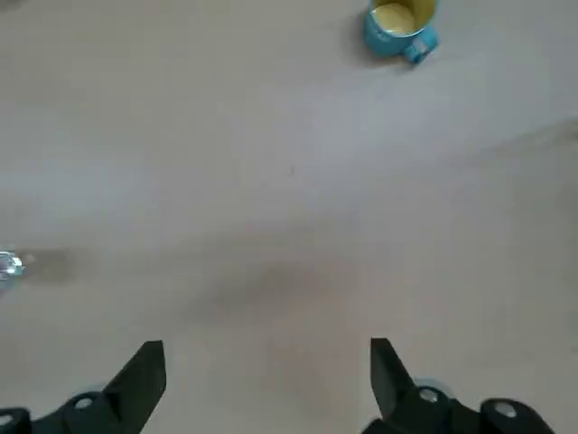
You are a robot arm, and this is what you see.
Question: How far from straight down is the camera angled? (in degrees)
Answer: 10°.

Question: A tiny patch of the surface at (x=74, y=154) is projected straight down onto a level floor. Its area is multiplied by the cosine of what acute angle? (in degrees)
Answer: 0°.

